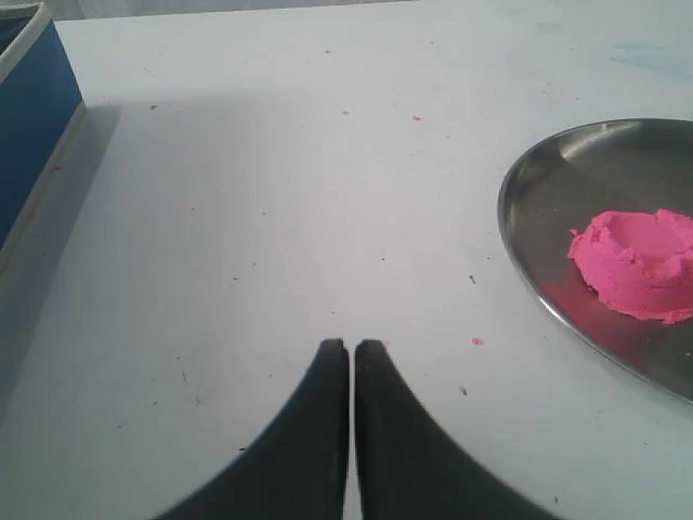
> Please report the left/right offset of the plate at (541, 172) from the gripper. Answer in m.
0.139 m right
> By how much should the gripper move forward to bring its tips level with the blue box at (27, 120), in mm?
about 292 mm
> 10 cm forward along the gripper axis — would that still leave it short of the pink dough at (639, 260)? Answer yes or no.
yes
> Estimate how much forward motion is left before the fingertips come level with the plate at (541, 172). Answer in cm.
about 27.3 cm
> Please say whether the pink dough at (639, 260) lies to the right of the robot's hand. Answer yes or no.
yes
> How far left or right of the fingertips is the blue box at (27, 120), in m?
0.231 m left
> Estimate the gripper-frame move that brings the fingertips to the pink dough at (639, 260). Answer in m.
0.152 m right / 0.039 m down / 0.158 m forward
